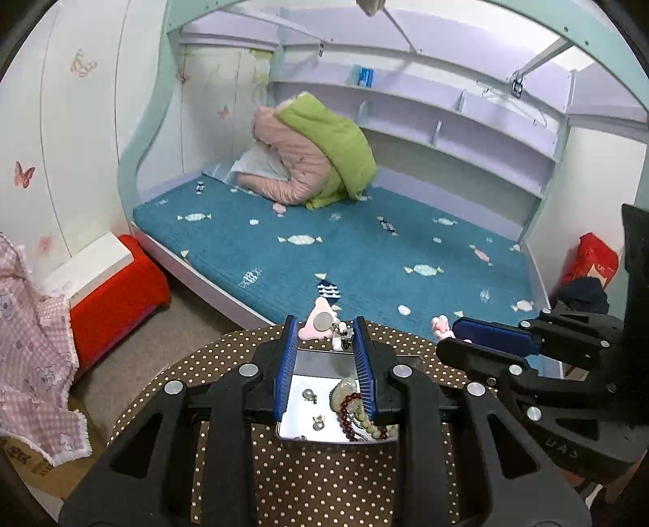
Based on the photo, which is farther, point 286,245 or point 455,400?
point 286,245

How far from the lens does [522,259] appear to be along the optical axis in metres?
1.098

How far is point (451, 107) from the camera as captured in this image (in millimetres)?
1072

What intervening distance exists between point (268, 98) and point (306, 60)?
1.316 feet

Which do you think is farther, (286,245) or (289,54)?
(289,54)

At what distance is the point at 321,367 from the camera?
0.255 m

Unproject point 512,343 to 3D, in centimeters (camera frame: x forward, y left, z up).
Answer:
(10.9, -11.0, -4.8)

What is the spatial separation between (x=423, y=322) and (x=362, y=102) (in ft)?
4.202

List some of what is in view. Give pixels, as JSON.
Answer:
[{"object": "cardboard box", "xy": [22, 458]}, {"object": "red bag", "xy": [594, 264]}]

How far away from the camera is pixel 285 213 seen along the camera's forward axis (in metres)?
1.136

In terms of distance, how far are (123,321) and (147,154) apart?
828mm

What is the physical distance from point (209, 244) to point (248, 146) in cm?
102.9

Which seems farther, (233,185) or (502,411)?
(233,185)

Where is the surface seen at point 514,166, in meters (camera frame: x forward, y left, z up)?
(1.026, -1.068, 0.537)

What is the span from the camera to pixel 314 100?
3.547ft

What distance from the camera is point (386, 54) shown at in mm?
1081

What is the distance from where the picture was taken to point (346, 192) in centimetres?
128.3

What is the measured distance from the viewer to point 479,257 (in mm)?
1063
